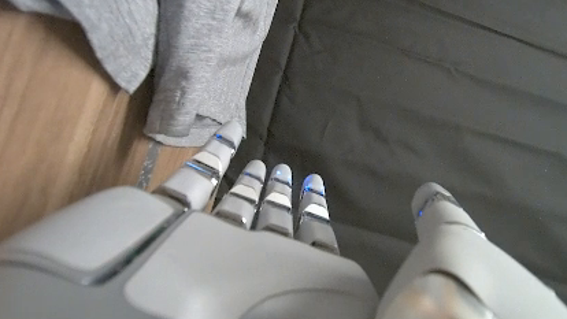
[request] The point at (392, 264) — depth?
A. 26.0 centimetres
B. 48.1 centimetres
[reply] B.
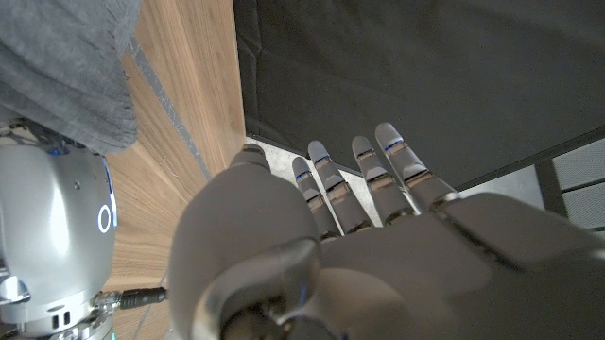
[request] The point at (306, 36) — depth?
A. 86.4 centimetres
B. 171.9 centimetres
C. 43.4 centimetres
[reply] C.
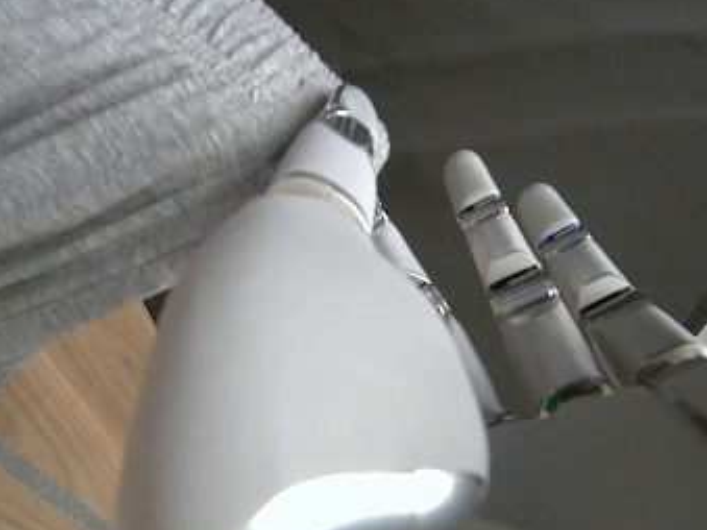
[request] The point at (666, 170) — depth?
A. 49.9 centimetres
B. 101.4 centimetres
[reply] A.
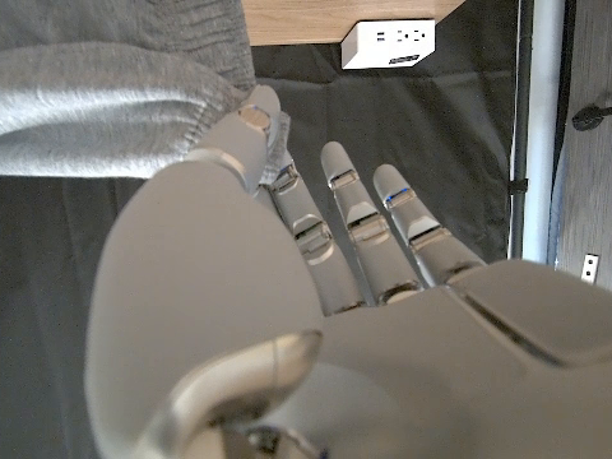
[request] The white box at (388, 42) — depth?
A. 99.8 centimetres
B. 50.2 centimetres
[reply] B.
